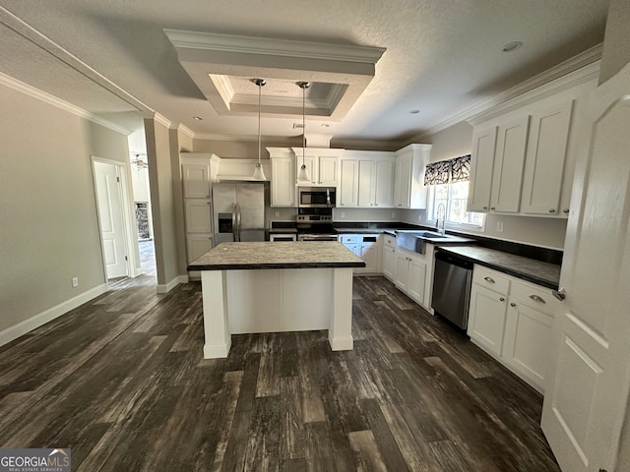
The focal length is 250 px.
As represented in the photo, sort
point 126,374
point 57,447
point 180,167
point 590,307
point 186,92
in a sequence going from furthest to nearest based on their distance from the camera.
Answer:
1. point 180,167
2. point 186,92
3. point 126,374
4. point 57,447
5. point 590,307

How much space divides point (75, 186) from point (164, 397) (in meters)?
3.30

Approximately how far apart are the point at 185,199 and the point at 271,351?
3.28 m

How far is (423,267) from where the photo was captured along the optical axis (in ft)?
11.5

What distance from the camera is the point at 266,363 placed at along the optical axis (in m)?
2.33

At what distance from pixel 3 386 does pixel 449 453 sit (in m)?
3.32

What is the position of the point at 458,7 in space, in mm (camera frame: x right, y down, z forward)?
(921, -1471, 1614)

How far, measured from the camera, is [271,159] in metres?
4.70

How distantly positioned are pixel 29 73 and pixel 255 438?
3939mm

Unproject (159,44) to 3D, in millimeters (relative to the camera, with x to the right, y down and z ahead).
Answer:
(-1262, -1559, 2045)

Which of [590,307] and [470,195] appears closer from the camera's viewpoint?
[590,307]

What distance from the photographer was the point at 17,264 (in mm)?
2730

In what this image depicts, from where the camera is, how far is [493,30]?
1822 mm

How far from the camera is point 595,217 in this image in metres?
1.26

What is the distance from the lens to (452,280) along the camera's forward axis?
9.57ft

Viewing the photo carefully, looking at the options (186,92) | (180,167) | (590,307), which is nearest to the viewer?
(590,307)

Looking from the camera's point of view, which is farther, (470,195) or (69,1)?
(470,195)

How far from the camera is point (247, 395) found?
6.37 feet

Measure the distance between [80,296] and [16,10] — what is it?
131 inches

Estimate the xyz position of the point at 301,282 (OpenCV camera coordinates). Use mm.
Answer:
(-146, 514, 2762)

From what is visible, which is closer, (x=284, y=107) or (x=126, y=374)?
(x=126, y=374)

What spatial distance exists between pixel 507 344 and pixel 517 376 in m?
0.26

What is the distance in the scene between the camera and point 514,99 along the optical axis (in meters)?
2.38
